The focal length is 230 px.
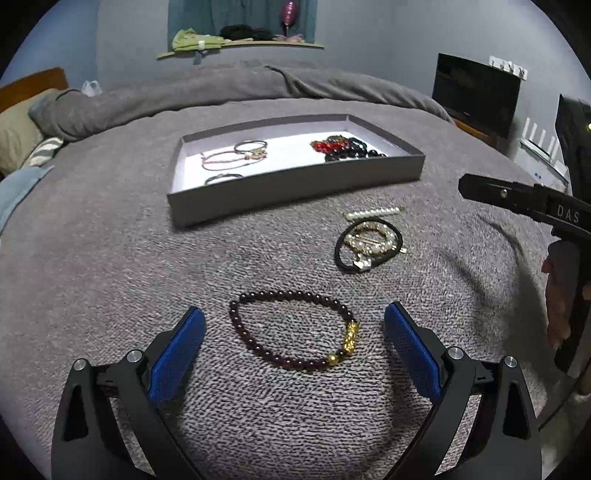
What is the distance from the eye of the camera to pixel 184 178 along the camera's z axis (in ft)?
0.826

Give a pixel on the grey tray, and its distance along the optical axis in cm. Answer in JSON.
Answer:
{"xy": [295, 182], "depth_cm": 19.8}

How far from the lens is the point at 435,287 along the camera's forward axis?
13.4 cm

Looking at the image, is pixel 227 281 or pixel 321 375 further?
pixel 227 281

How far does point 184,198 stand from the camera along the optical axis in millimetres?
167

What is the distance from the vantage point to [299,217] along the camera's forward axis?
7.60 inches

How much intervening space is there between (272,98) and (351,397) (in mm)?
778

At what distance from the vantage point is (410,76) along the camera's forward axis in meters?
1.436

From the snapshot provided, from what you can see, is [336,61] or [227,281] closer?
[227,281]

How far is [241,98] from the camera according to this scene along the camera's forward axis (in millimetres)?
608

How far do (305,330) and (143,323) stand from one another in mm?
98

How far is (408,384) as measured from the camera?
0.294 feet

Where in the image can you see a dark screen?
(476,92)

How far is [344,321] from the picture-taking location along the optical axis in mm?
121

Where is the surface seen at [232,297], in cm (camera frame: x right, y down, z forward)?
(-3.9, 3.3, 13.5)

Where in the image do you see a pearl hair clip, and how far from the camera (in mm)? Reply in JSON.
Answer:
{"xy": [371, 213], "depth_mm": 193}

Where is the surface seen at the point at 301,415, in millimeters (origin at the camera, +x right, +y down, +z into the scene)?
(3, 78, 82)

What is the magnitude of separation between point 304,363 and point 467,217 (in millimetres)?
227

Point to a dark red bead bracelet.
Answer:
(255, 341)

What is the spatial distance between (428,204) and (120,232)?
1.052 feet

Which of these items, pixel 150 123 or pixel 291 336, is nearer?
pixel 291 336
